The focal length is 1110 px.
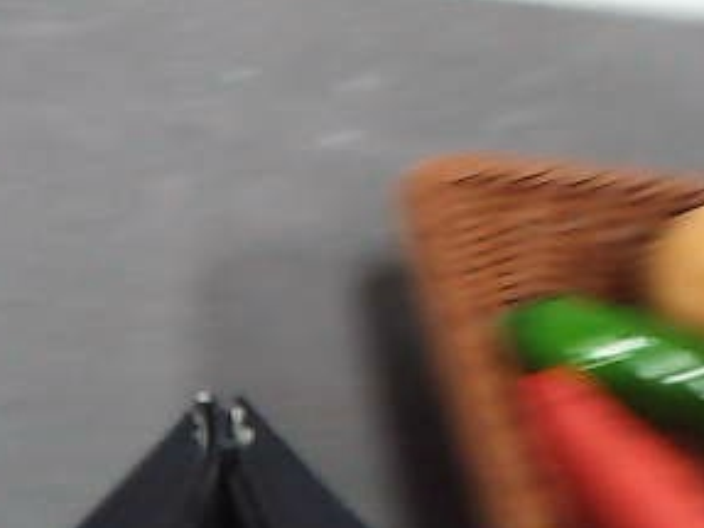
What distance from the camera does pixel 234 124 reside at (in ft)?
1.76

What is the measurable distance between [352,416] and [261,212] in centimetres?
13.2

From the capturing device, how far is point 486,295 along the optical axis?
15.48 inches

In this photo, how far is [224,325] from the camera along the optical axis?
0.39 metres

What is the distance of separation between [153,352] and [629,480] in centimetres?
15.4

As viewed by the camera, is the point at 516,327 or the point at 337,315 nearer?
the point at 516,327

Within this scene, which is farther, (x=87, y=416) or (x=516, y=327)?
(x=516, y=327)

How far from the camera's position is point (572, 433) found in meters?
0.33

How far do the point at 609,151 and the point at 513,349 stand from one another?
9.92 inches

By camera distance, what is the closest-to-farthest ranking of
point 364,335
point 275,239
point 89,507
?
point 89,507, point 364,335, point 275,239

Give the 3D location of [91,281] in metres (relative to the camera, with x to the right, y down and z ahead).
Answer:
(-0.094, 0.006, 0.398)

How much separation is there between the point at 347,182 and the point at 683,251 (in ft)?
0.56

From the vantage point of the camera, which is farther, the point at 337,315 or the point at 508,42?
the point at 508,42

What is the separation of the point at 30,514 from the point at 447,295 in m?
0.13

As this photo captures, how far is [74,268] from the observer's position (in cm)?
40.2

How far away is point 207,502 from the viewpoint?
0.353 ft

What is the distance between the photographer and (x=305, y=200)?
1.583 feet

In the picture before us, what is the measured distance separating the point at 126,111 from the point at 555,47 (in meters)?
0.31

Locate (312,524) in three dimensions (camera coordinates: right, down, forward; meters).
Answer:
(-0.004, 0.023, 0.100)

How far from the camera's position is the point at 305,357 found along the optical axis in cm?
38.4

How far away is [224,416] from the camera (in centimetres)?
12.4

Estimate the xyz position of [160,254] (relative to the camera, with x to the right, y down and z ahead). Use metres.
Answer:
(-0.073, -0.004, 0.422)

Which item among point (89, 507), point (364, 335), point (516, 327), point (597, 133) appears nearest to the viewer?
point (89, 507)
